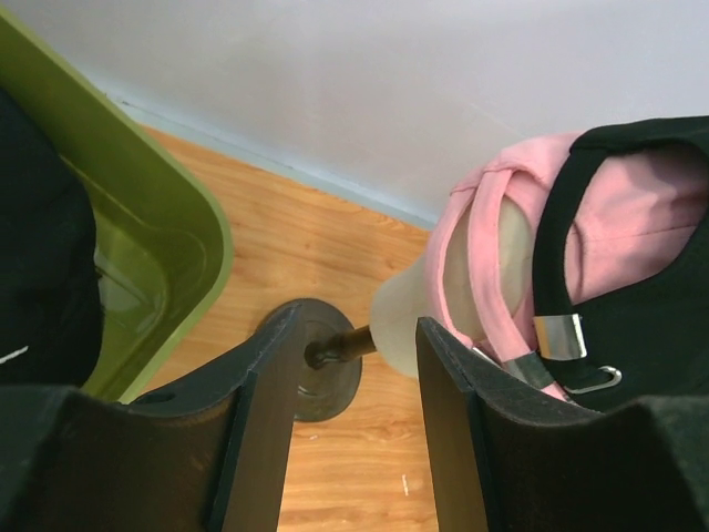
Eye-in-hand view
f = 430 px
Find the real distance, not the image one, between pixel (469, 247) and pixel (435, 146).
The distance from pixel (469, 247) to pixel (435, 146) is 42.4 centimeters.

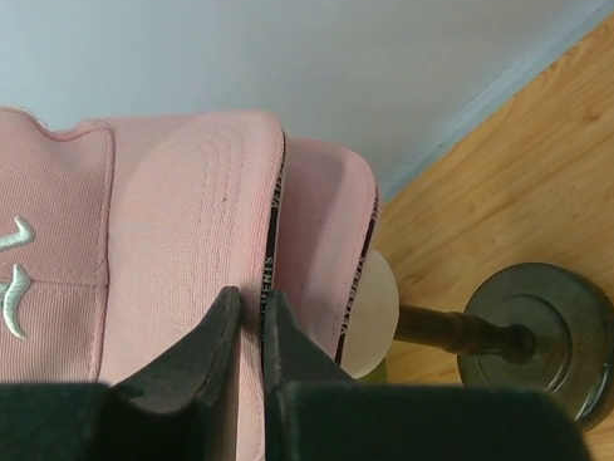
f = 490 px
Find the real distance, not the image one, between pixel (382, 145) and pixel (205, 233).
The distance from pixel (382, 145) to pixel (205, 233) is 52.6 centimeters.

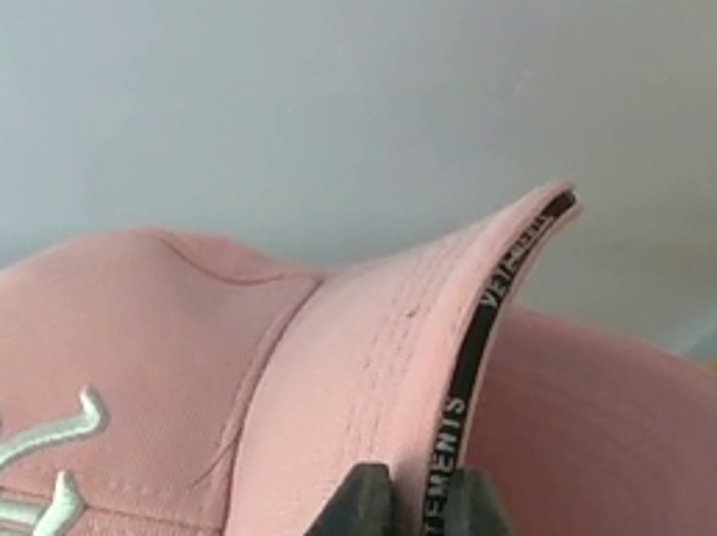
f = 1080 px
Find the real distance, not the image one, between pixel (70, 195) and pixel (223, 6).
The distance from pixel (70, 195) to pixel (223, 6) is 19.2 centimeters.

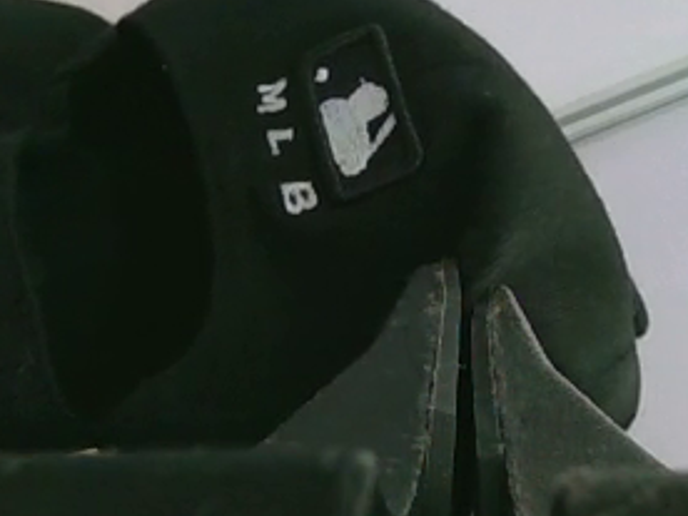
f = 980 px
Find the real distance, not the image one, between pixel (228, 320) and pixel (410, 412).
The distance from pixel (228, 320) to pixel (410, 412) is 9.9 centimeters.

